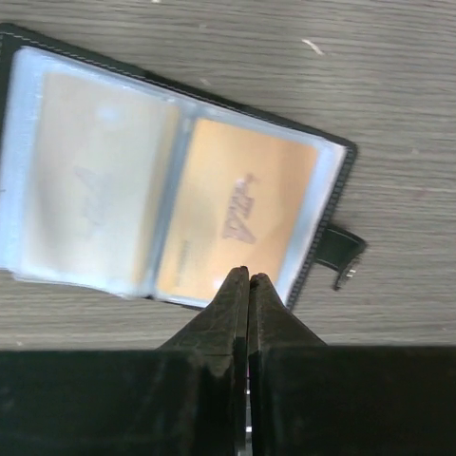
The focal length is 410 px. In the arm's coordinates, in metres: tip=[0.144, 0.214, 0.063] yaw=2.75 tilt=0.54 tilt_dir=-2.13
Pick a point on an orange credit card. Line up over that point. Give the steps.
Orange credit card: pixel (240, 204)
Spot straight below the gripper: (240, 235)
Offset right in the image ≈ 0.000 m
Offset up in the image ≈ 0.016 m
Image right, in the arm's axes = (cos(yaw), sin(yaw)) = (cos(2.75), sin(2.75)) = (-0.924, 0.382)
Image up, in the arm's axes = (-sin(yaw), cos(yaw)) = (-0.382, -0.924)
Move = offset right · image right + offset up · image up = 0.000 · (-0.924, 0.382) + 0.016 · (-0.382, -0.924) = (-0.006, -0.015) m
Goal = tip + move = (0.144, 0.214) + (-0.006, -0.015) = (0.138, 0.199) m
Distance to move = √((-0.006)² + (-0.015)²) = 0.016 m
Lined up before moving (within 0.02 m)? 0.016 < 0.02, so yes
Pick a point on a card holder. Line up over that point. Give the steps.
Card holder: pixel (3, 161)
Spot straight below the gripper: (240, 235)
Offset right in the image ≈ -0.101 m
Offset up in the image ≈ 0.037 m
Image right, in the arm's axes = (cos(yaw), sin(yaw)) = (cos(2.75), sin(2.75)) = (-0.924, 0.382)
Image up, in the arm's axes = (-sin(yaw), cos(yaw)) = (-0.382, -0.924)
Move = offset right · image right + offset up · image up = -0.101 · (-0.924, 0.382) + 0.037 · (-0.382, -0.924) = (0.079, -0.073) m
Goal = tip + move = (0.144, 0.214) + (0.079, -0.073) = (0.223, 0.141) m
Distance to move = √(0.079² + (-0.073)²) = 0.108 m
Lined up before moving (within 0.02 m)? 0.108 ≥ 0.02, so no
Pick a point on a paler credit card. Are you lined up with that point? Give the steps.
Paler credit card: pixel (93, 180)
Spot straight below the gripper: (240, 235)
Offset right in the image ≈ -0.066 m
Offset up in the image ≈ 0.028 m
Image right, in the arm's axes = (cos(yaw), sin(yaw)) = (cos(2.75), sin(2.75)) = (-0.924, 0.382)
Image up, in the arm's axes = (-sin(yaw), cos(yaw)) = (-0.382, -0.924)
Move = offset right · image right + offset up · image up = -0.066 · (-0.924, 0.382) + 0.028 · (-0.382, -0.924) = (0.050, -0.051) m
Goal = tip + move = (0.144, 0.214) + (0.050, -0.051) = (0.194, 0.163) m
Distance to move = √(0.050² + (-0.051)²) = 0.071 m
Lined up (within 0.02 m)? 0.071 ≥ 0.02, so no
